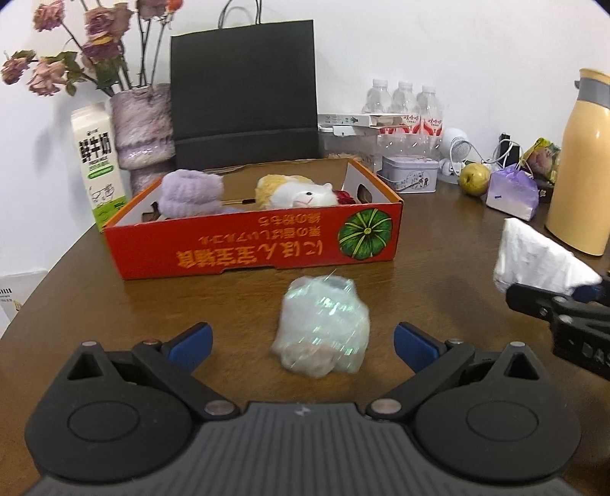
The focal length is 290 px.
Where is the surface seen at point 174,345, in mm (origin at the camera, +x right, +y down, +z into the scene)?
(-53, 37, 104)

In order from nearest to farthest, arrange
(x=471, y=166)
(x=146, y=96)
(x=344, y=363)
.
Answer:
(x=344, y=363) → (x=146, y=96) → (x=471, y=166)

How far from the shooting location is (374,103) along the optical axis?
533 millimetres

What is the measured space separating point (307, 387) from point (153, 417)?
0.14 meters

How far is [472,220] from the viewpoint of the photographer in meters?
0.41

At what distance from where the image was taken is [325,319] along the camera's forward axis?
6.58 inches

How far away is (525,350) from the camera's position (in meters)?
0.07

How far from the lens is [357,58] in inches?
19.55

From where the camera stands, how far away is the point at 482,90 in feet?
1.78

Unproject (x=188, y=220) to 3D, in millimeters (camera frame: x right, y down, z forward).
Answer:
(-111, -33, 259)

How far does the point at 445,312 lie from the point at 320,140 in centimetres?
37.1

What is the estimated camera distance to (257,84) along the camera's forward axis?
1.341 ft

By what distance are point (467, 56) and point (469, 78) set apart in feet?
0.20

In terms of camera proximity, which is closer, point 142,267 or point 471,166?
point 142,267

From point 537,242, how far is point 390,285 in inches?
6.10

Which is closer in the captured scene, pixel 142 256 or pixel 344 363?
pixel 344 363

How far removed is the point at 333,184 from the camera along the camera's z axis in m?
0.49
